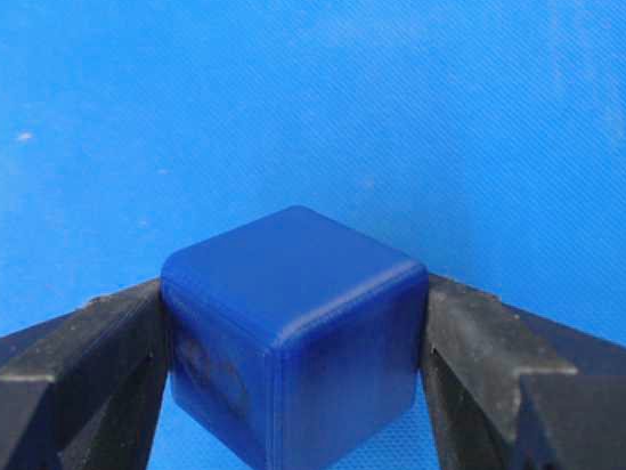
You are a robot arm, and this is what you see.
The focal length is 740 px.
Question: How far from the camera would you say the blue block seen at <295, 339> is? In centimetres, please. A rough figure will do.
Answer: Estimated at 12 centimetres.

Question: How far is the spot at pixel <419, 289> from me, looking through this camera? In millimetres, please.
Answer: Looks like 141 millimetres.

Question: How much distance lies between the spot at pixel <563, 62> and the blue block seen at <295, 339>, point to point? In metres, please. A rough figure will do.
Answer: Looks like 0.13 metres.

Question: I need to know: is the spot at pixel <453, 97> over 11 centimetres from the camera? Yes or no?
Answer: yes

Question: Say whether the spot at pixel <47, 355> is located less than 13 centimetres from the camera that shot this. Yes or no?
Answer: yes

